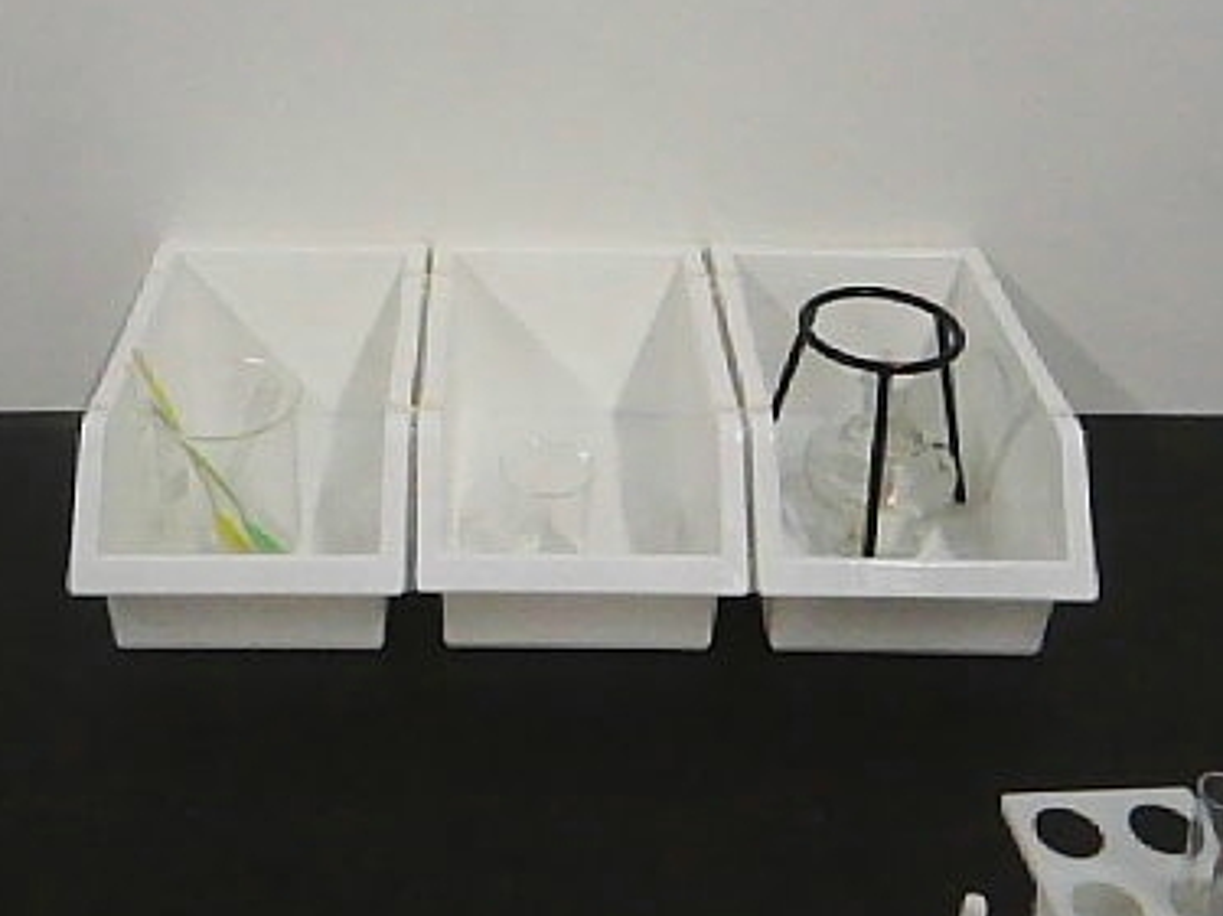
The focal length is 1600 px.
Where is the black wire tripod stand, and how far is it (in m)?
(878, 330), 0.920 m
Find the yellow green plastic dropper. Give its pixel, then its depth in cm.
(236, 519), 84.0 cm
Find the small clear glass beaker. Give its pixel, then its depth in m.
(543, 480), 0.885 m
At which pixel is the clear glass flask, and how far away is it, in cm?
(833, 425), 94.7 cm
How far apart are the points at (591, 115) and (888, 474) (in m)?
0.250
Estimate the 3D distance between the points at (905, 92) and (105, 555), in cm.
48.1
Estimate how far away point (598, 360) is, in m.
0.937
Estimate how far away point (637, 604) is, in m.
0.755
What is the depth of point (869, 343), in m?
0.922
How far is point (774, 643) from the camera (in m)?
0.776
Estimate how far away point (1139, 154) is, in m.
0.903
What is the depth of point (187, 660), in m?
0.773
